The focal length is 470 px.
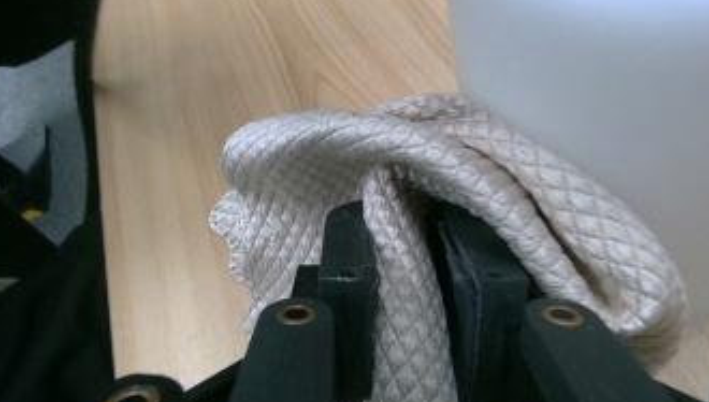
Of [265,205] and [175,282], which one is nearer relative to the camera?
[265,205]

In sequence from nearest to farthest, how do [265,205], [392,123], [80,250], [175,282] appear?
[392,123] → [265,205] → [175,282] → [80,250]

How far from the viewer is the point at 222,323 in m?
0.185

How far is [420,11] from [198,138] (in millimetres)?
134

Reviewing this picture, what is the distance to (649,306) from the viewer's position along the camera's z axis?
7.2 centimetres

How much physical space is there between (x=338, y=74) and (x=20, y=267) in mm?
374

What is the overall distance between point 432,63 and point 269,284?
14.8 cm

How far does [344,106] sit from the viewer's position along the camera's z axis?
0.743 ft

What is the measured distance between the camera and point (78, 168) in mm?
1264

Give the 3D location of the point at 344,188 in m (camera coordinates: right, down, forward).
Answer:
(-0.002, -0.003, 0.098)

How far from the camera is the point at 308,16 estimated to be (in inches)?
10.70

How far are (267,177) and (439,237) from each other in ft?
0.124

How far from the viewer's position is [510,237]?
8.0cm

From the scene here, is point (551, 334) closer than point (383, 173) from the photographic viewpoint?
Yes

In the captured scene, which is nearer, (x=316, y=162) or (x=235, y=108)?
(x=316, y=162)

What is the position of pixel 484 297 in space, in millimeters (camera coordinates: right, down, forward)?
(20, 15, 71)

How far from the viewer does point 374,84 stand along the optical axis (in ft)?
0.746

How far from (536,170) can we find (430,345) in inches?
1.35

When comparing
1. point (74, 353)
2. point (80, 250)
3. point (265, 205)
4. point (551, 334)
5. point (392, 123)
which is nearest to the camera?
point (551, 334)

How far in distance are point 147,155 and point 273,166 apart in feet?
0.602

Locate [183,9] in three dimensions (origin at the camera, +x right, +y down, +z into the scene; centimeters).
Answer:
(-11.6, -13.0, 32.0)

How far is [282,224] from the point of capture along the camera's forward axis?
107 mm

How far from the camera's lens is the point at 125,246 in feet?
0.729
